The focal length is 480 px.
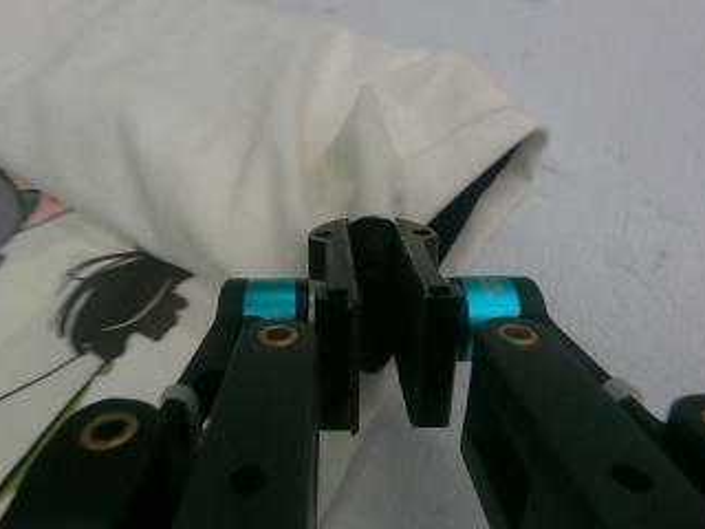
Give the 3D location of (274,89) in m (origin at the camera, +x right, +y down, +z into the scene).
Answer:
(-0.024, -0.055, 0.148)

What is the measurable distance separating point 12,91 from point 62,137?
0.040 meters

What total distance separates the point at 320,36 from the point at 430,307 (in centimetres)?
11.9

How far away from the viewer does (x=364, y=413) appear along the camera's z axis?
0.110 m

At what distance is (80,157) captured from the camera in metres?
0.147

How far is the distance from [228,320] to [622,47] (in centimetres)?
14.9

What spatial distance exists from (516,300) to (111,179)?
0.121 metres

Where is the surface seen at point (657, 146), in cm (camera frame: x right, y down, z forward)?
(8.3, -3.2, 13.6)

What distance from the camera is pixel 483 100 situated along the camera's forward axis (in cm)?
12.9

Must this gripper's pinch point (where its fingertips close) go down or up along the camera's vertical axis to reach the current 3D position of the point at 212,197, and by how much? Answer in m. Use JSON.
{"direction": "up", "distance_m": 0.025}

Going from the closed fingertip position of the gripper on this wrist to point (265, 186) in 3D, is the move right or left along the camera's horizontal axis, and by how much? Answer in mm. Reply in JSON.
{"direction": "left", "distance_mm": 25}

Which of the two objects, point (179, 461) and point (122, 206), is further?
point (122, 206)

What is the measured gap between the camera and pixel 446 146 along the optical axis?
125 millimetres

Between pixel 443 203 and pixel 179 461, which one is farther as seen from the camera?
pixel 443 203

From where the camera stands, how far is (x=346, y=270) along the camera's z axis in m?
0.085

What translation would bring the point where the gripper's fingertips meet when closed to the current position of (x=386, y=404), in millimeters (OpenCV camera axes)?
(6, 24, -8)

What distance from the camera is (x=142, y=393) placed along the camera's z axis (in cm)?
12.2

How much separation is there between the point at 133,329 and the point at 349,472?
0.234 feet

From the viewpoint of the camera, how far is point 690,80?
0.144 m

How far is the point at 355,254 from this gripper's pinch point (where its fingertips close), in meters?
0.016

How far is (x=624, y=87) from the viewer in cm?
14.7

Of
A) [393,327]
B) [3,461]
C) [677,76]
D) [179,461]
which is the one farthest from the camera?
[677,76]

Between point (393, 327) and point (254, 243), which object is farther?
point (254, 243)

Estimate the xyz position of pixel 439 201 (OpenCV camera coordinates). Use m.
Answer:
(0.020, -0.015, 0.114)

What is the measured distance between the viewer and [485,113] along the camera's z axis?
0.127 m

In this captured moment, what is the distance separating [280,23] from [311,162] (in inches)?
2.71

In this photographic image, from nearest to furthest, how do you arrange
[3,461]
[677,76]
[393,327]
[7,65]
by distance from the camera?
[393,327] < [3,461] < [677,76] < [7,65]
